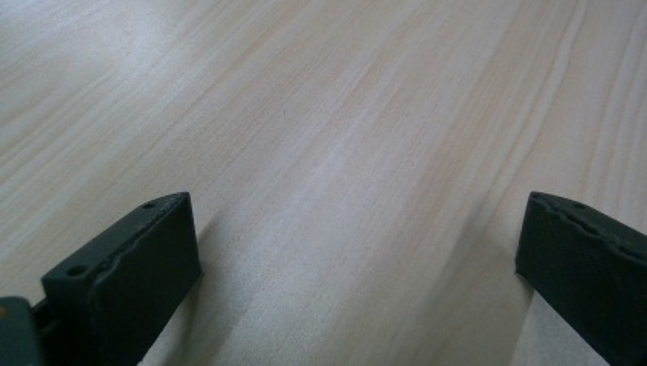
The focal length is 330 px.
<question>What is the Euclidean distance between the point at [557, 278] and the point at [391, 284] (centimetres)? No need to be exact. Format: JSON</question>
<answer>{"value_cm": 4}</answer>
<question>How far from the camera would you say the point at [557, 278] is (centimetres)? No need to be exact. Format: JSON</question>
<answer>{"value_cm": 7}</answer>
<question>From where this photo was taken, how far away is the point at [391, 284] (centimetres)? No need to be exact. Format: JSON</question>
<answer>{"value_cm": 9}</answer>
<question>If I'm looking through this camera, how far away is the point at [34, 298] (centimetres)? No need to be exact. Format: JSON</question>
<answer>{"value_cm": 9}</answer>
<question>Determine the distance from the point at [597, 183] to the point at [402, 304]. (in centimetres) No need to be exact. Format: JSON</question>
<answer>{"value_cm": 8}</answer>
<question>need distance the point at [34, 298] to the point at [20, 284]
(in centimetres) No need to be exact. Format: JSON</question>
<answer>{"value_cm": 1}</answer>
